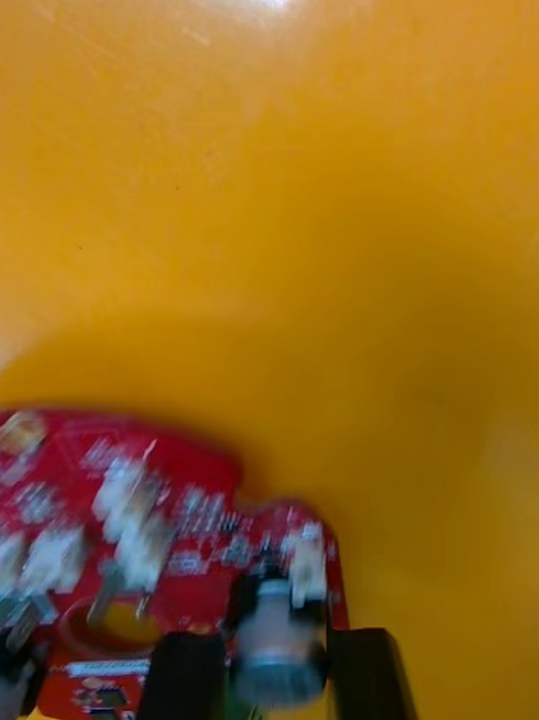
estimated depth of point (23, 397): 4.3 inches
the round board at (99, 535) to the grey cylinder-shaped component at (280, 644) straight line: 1.4 inches
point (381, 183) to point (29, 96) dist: 2.2 inches
